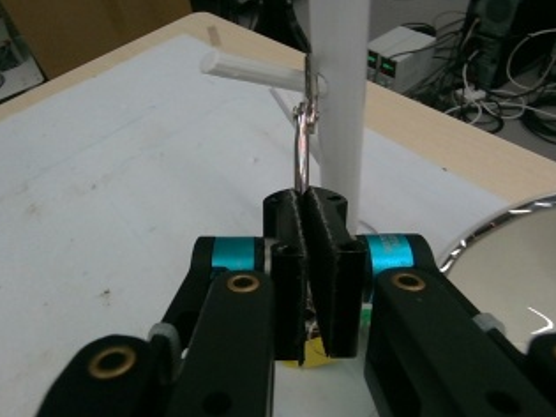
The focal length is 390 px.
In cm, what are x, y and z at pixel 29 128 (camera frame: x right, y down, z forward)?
(-27.2, -8.8, 40.5)

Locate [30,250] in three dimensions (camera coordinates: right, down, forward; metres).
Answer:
(-0.193, 0.032, 0.290)

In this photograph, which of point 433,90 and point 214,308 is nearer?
point 214,308

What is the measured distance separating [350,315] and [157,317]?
7.33 inches

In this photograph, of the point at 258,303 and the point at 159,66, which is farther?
the point at 159,66

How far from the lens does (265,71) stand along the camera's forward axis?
0.122 m

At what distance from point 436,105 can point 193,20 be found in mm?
1095

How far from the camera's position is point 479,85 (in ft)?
4.617

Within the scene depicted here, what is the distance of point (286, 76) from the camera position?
128mm

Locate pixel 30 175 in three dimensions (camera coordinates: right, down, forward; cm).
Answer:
(-23.4, -3.1, 35.2)

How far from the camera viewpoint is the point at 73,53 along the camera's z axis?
1589 mm

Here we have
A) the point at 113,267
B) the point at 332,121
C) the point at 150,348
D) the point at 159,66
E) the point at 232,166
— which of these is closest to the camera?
the point at 150,348

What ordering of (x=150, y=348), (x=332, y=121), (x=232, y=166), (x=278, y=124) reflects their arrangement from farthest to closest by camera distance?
(x=278, y=124) > (x=232, y=166) > (x=332, y=121) > (x=150, y=348)

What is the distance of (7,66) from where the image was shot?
5.705ft

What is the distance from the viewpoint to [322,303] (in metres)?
0.088

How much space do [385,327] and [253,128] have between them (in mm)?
303

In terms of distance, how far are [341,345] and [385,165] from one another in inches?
9.05

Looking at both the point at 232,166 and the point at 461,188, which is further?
the point at 232,166

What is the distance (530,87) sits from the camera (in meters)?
1.366

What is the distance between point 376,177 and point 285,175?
0.070 m

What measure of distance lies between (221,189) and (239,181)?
0.016m

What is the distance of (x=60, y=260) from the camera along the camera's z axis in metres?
0.278

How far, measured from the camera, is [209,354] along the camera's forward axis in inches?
2.06
